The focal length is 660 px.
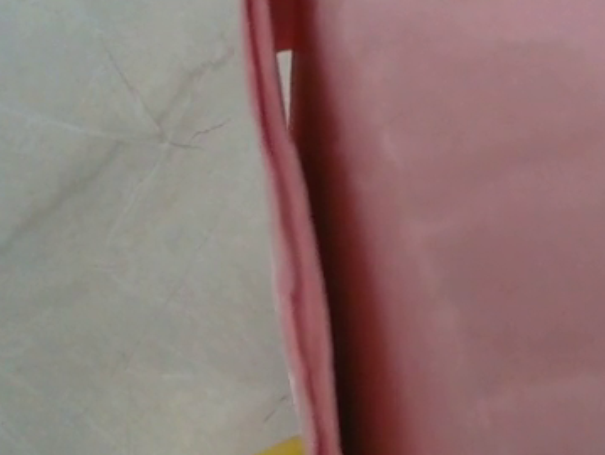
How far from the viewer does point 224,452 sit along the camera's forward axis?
14.4 cm

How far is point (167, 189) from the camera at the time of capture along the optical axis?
0.498 ft

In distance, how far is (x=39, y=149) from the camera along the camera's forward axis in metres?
0.149

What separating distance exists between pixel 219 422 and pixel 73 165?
2.57 inches

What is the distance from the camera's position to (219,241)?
152 mm

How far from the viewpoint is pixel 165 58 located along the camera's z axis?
157 mm

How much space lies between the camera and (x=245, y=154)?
156 mm

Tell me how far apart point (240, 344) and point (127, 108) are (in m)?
0.060

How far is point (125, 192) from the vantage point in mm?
150

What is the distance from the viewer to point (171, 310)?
0.147 meters

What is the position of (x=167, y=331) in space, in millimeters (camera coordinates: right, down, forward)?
(-29, 23, 147)

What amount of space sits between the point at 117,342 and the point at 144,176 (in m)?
0.037

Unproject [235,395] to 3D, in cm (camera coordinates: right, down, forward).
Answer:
(-1.5, 3.7, 14.7)

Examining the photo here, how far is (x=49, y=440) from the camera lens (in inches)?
5.47

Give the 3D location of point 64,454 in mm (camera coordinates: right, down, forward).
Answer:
(-49, 47, 139)
